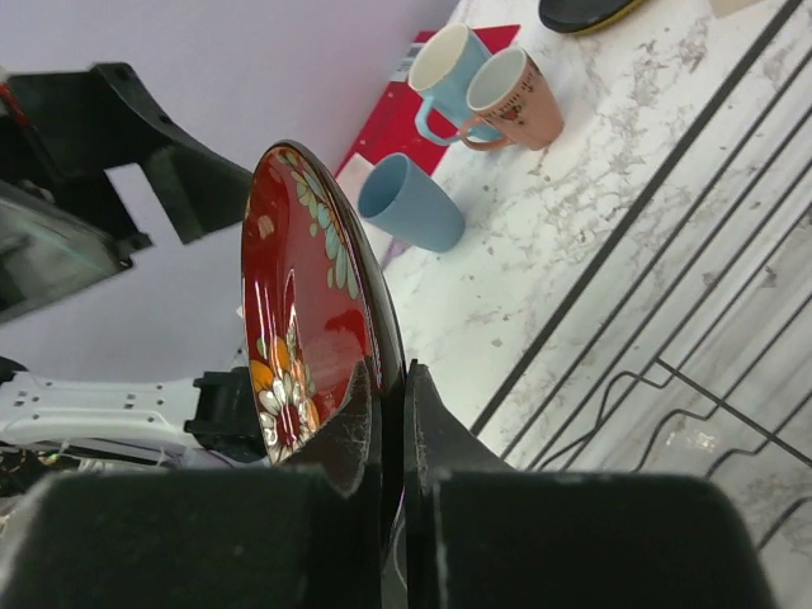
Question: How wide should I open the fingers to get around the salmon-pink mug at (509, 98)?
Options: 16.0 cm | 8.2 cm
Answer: 8.2 cm

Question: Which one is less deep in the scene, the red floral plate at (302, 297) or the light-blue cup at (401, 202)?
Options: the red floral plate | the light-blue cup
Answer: the red floral plate

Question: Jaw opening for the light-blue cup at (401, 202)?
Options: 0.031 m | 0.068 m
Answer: 0.068 m

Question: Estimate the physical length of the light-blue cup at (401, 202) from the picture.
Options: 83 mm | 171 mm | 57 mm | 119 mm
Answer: 119 mm

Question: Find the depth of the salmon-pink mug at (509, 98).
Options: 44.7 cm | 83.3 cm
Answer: 44.7 cm

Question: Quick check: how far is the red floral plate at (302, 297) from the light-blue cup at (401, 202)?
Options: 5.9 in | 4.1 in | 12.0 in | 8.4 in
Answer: 12.0 in

